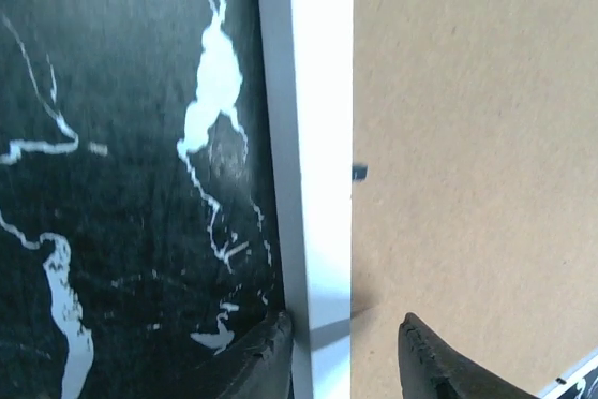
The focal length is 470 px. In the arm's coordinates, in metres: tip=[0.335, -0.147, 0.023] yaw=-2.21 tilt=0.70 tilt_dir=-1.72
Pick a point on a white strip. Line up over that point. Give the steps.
White strip: pixel (305, 26)
Where the gripper would land: (342, 317)
Gap right in the image ≈ -0.010 m
Gap up in the image ≈ 0.084 m
Image right, in the arm's axes = (cos(yaw), sin(yaw)) = (cos(-2.21), sin(-2.21)) = (-0.597, -0.803)
Image up, in the arm's axes = (-sin(yaw), cos(yaw)) = (0.803, -0.597)
Move = gap right × image right + gap up × image up = -0.010 × (-0.597, -0.803) + 0.084 × (0.803, -0.597) = (0.073, -0.042) m
Goal = tip + move = (0.335, -0.147) + (0.073, -0.042) = (0.408, -0.189) m
Distance to move = √(0.073² + (-0.042)²) = 0.084 m
Lined up before the move (within 0.02 m)? 0.084 ≥ 0.02, so no
